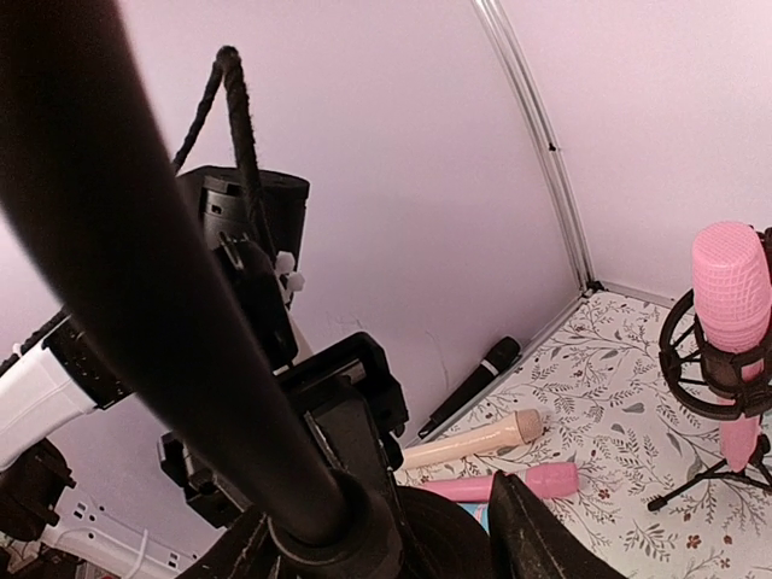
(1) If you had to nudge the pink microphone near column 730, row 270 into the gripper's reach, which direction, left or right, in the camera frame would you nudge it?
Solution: Left.
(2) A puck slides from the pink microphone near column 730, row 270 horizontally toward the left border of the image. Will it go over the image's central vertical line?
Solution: Yes.
